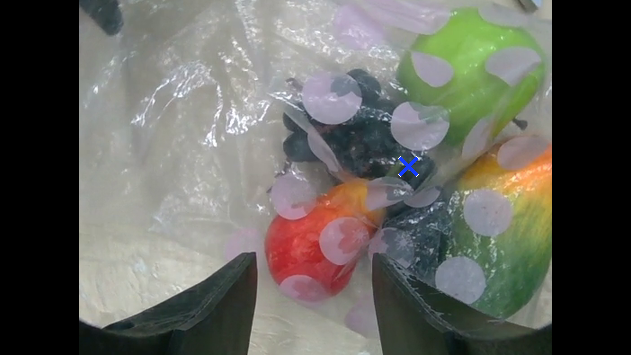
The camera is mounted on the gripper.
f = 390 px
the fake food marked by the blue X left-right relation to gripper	right
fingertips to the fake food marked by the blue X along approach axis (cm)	5
